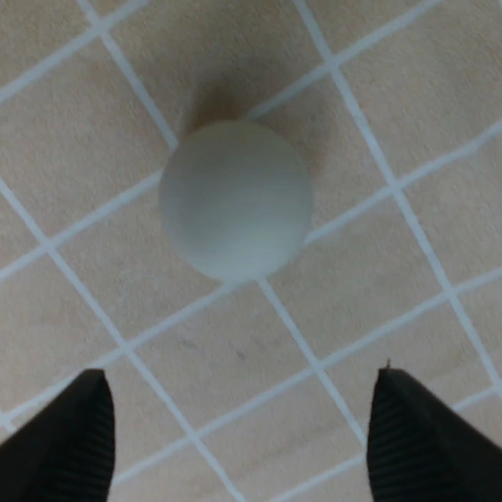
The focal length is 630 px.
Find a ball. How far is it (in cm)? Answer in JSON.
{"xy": [236, 185], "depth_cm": 14.4}
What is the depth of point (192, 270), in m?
0.189
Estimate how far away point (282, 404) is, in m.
0.208
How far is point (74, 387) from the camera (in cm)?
10.6
